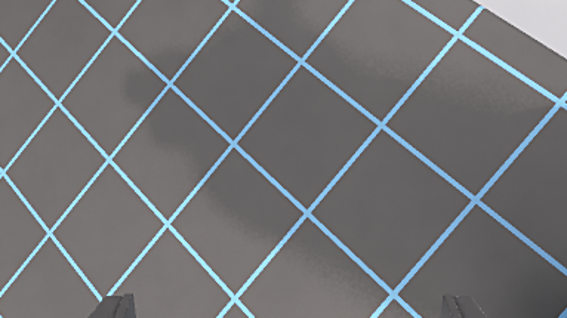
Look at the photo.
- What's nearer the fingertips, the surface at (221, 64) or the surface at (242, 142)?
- The surface at (242, 142).
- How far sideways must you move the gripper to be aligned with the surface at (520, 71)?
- That's 10.8cm to the right.
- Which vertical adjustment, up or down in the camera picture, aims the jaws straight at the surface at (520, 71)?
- Needs to go up.
